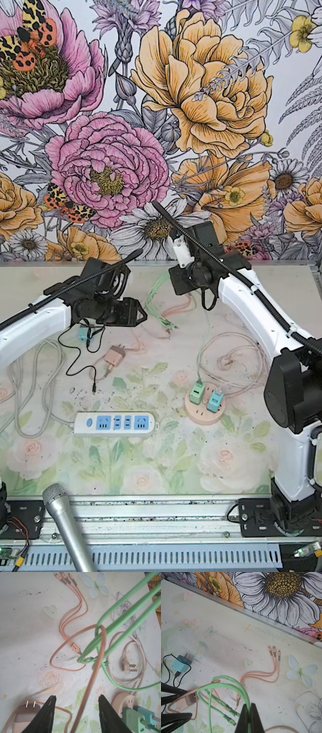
The estimated depth of the spot at [248, 617] from the camera is 39.4 cm.
Looking through the camera, the spot at [293, 709] is about 26.1 cm away.
Along the camera's viewing axis, the spot at [227, 596] is 43.9 cm out.
In the real scene, the spot at [240, 711] and the spot at [317, 691] are separated by 26.2 cm, point to point.
From where the picture was taken, the spot at [294, 684] is about 28.5 cm away.
The spot at [260, 723] lies at roughly 6.3 cm from the camera.
